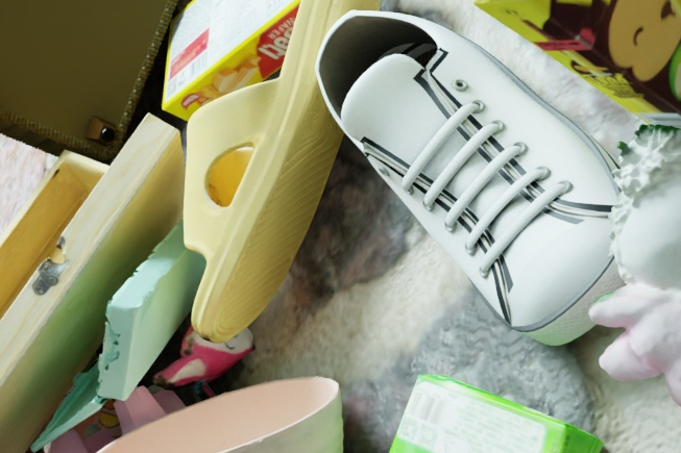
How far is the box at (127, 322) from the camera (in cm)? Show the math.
Edge pixels: (182, 241), (31, 450)
True size across the view ≈ 17.6 cm
Size in pixels = sqrt((182 - 31)^2 + (450 - 241)^2) = 258 px
Focal length ≈ 960 px
Distance from the camera = focal length * true size / size in pixels = 960 * 17.6 / 258 = 65.5 cm
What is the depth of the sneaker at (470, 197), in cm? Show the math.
Edge pixels: (337, 23), (593, 326)
True size across the view ≈ 20.2 cm
Size in pixels = sqrt((593 - 337)^2 + (326 - 23)^2) = 397 px
Distance from the camera = focal length * true size / size in pixels = 960 * 20.2 / 397 = 48.8 cm
